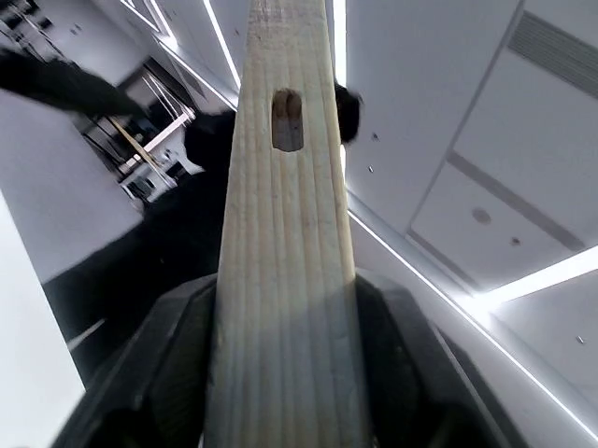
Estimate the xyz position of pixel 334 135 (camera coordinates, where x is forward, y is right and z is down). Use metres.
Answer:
(0.102, 0.015, -0.040)

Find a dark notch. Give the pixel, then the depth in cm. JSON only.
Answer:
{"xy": [287, 119], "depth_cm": 11.2}

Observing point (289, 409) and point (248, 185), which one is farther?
point (248, 185)

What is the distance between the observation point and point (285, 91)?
0.110 meters

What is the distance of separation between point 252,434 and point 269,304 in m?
0.030

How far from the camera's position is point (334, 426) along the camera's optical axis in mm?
65

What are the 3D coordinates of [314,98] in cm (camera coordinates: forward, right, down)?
(10.8, 0.8, -5.7)

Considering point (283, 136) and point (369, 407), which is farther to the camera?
point (283, 136)

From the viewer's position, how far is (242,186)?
0.093m

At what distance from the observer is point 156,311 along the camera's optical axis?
0.072 metres

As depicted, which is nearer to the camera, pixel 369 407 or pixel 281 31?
pixel 369 407

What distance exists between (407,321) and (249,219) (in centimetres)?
5.3

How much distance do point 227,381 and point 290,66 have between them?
11.6 centimetres

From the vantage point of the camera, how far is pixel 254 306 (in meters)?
0.077

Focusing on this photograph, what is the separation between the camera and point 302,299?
7.8 centimetres

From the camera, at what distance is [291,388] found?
0.225 ft

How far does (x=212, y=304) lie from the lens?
81 mm
